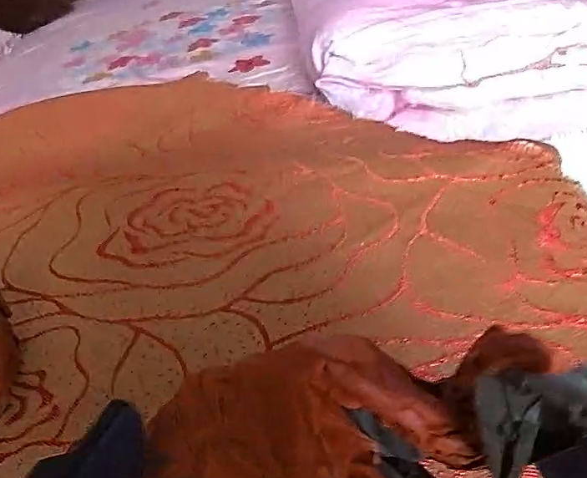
Seen from the camera, which is farther off, the point at column 556, row 164 or the point at column 455, row 244?
Answer:
point at column 556, row 164
How far off is the point at column 230, row 304 from whoever took this picture? (Unit: centimeters) No need to be exact. Leave out the unit.
Answer:
19
I want the one farther from the camera, the point at column 105, row 178 or the point at column 534, row 312.
Answer:
point at column 105, row 178
Verify: the point at column 426, row 369 has smaller depth from the camera than the point at column 408, row 150. Reply YES or NO.
Answer:
YES
